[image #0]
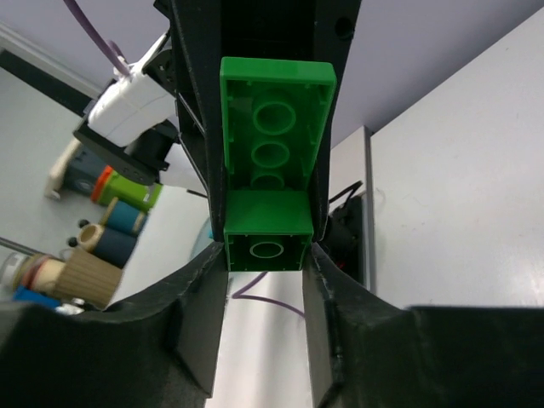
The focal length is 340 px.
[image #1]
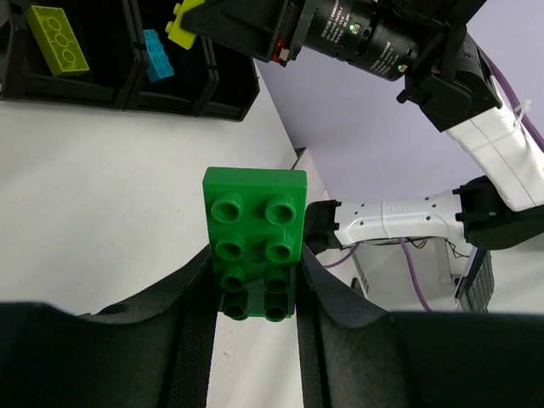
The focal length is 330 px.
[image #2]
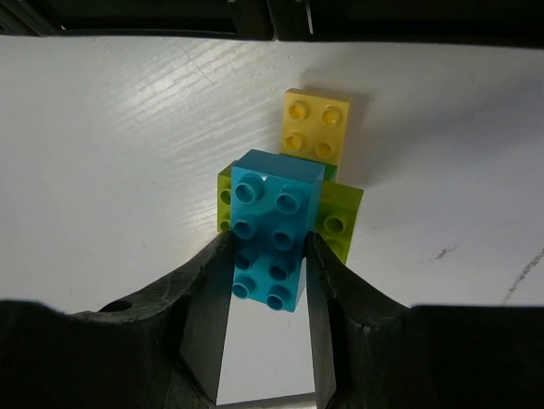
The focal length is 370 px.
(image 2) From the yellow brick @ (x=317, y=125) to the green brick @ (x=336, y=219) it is 0.05 m.
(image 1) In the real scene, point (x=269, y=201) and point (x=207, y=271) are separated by 0.03 m, point to point.
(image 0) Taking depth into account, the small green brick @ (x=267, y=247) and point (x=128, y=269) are 2.36 m apart.
